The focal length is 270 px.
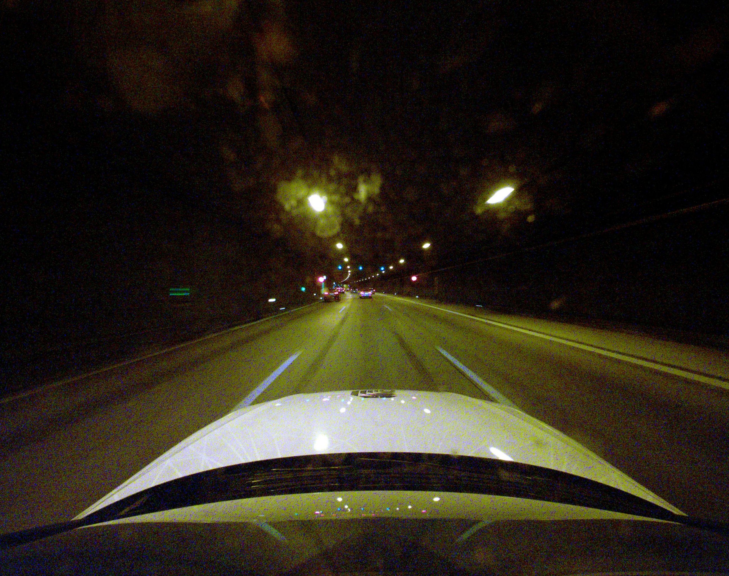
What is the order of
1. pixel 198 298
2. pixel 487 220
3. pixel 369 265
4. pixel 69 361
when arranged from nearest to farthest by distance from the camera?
pixel 69 361 < pixel 198 298 < pixel 487 220 < pixel 369 265

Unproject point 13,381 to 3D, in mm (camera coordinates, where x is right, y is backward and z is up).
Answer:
(-5833, -4471, -1538)

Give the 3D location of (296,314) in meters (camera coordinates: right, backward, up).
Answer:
(-4.42, -16.58, -1.68)

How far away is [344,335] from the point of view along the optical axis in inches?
349

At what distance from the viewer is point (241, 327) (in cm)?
1087

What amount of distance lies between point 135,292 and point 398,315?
441 inches

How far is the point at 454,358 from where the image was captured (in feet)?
19.2

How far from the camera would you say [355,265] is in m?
43.9

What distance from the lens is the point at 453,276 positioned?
28.1 meters

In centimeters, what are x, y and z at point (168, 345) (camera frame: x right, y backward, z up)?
(-557, -756, -161)

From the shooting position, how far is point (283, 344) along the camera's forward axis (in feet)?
24.9

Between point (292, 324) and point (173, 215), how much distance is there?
588cm

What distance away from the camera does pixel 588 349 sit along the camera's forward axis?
649 cm

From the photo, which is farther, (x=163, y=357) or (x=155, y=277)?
(x=155, y=277)

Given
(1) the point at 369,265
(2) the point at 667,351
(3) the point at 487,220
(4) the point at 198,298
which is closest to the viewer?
(2) the point at 667,351

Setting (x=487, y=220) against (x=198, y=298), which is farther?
(x=487, y=220)

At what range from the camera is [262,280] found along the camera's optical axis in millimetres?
18293

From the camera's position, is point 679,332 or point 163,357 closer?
point 163,357

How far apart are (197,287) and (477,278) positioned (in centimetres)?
1942

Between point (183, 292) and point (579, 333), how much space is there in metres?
13.6

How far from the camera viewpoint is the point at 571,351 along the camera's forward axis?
245 inches

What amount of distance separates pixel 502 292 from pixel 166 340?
18164mm

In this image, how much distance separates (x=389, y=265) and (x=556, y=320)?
3243 cm
